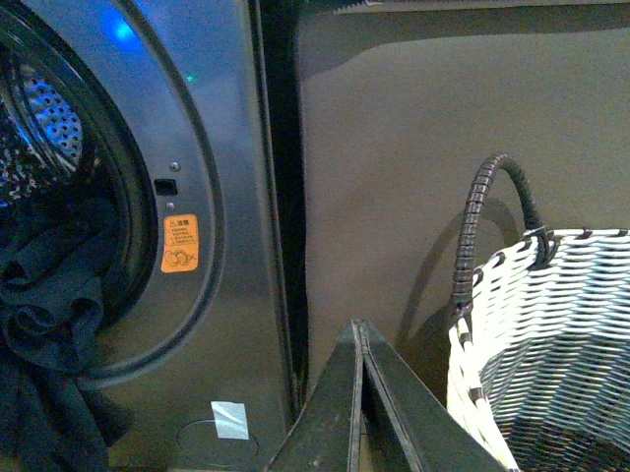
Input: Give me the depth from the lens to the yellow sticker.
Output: 36.9 centimeters.
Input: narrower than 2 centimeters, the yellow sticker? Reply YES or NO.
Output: NO.
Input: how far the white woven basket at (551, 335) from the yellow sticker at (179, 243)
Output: 38.4 centimeters.
